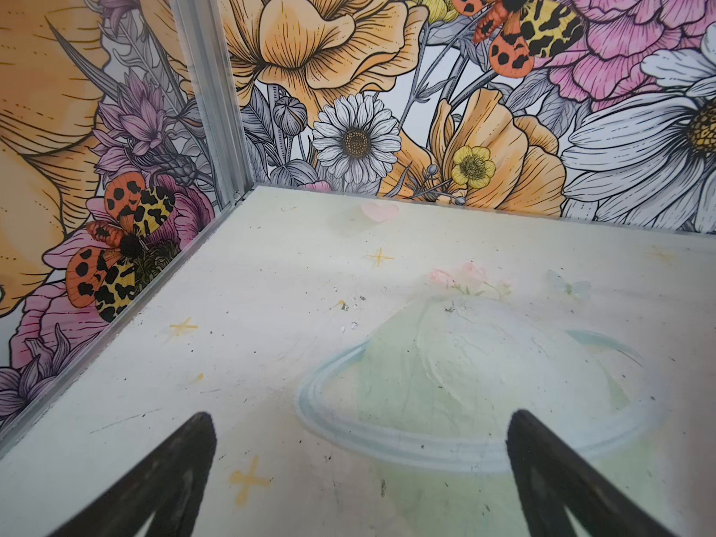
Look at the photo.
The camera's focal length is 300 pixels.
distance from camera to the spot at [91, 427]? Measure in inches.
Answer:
approximately 8 inches
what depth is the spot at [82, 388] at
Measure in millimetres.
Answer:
approximately 222 millimetres
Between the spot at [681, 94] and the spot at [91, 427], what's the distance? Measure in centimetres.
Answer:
approximately 62 centimetres
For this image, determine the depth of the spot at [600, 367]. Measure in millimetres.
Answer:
approximately 238 millimetres
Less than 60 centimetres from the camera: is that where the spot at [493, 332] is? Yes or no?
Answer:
yes
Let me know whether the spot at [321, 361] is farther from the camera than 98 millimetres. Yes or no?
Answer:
yes
